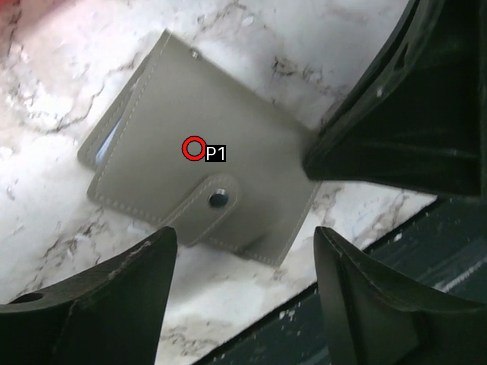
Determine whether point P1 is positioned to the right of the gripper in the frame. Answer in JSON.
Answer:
{"estimate": false}
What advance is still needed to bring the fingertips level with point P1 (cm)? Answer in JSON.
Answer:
{"estimate_cm": 4.1}
